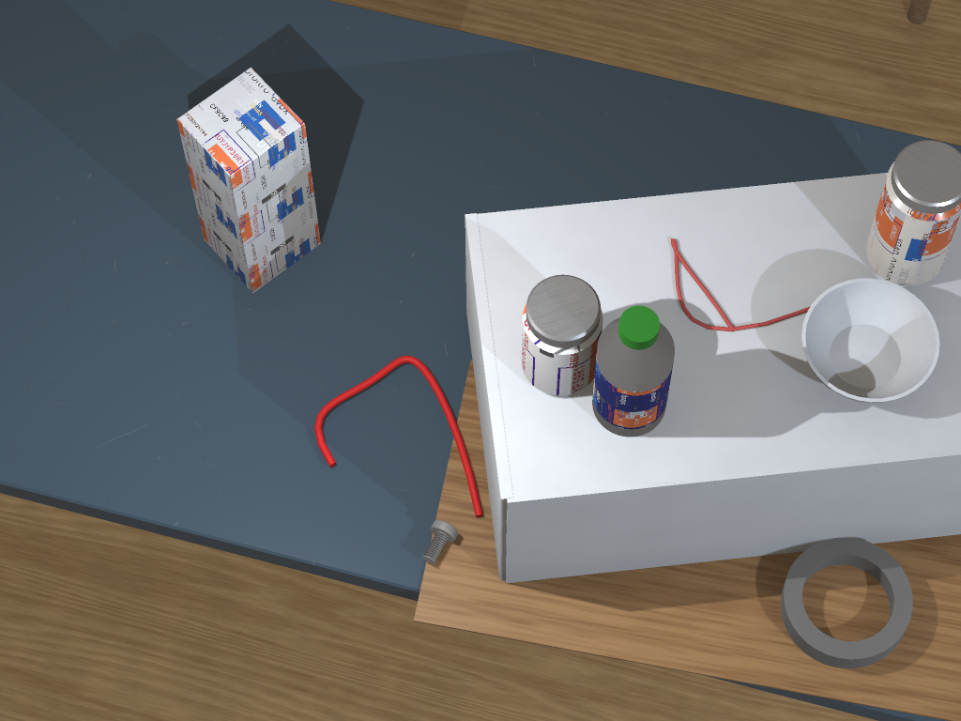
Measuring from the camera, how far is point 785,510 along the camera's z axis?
6.319ft

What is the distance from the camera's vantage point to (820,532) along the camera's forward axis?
198.2cm

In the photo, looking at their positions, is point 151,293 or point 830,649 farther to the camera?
point 151,293

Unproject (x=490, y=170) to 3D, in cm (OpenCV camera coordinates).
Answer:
(0.9, -17.4, 218.1)

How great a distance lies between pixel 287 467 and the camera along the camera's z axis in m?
2.06

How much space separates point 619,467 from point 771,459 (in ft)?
0.39

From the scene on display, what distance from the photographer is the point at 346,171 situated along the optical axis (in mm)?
2181

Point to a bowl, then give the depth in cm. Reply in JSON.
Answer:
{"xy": [870, 340], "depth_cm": 189.9}

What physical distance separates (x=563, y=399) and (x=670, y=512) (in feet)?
0.41

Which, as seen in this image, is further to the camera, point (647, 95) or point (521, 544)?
point (647, 95)

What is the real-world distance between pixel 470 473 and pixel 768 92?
1417 millimetres

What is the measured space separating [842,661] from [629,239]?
388 millimetres

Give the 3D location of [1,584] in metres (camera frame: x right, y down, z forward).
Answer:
(-0.604, 0.282, 3.007)

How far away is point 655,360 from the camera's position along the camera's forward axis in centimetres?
177.2

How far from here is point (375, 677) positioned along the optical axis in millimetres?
2953

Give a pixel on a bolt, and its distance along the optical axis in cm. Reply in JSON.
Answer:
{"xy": [439, 540], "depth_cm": 200.6}

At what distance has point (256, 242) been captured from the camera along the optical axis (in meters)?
2.06

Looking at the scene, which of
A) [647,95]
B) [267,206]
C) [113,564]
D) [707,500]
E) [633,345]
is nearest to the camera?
[633,345]

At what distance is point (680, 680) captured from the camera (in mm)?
2951
